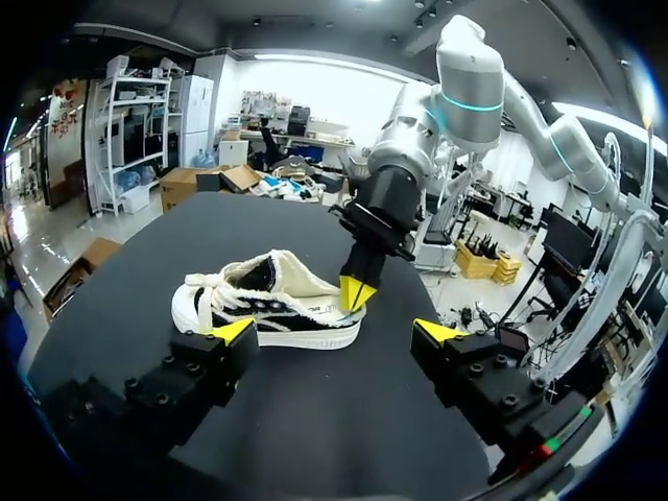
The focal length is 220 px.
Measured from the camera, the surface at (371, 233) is 0.258 m away.
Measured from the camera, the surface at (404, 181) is 0.270 m away.
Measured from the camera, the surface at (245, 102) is 3.853 m away.
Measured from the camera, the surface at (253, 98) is 3.820 m away.
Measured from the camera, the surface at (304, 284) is 0.281 m away.
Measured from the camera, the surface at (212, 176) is 1.242 m away.
